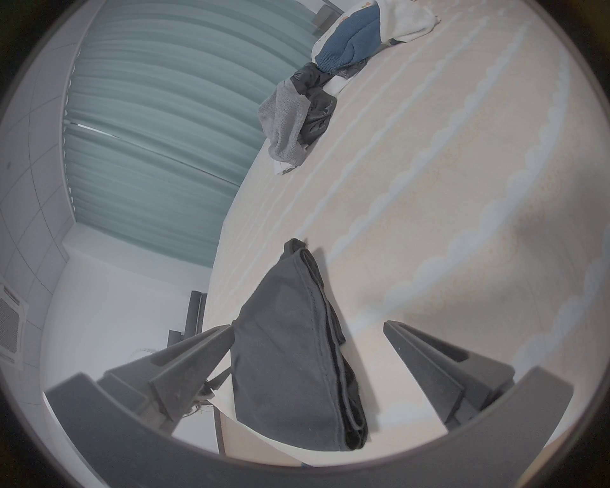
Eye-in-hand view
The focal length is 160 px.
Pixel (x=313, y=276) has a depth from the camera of 17.1 cm.
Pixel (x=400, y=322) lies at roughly 8.0 cm from the camera.
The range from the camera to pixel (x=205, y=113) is 100.1 cm.
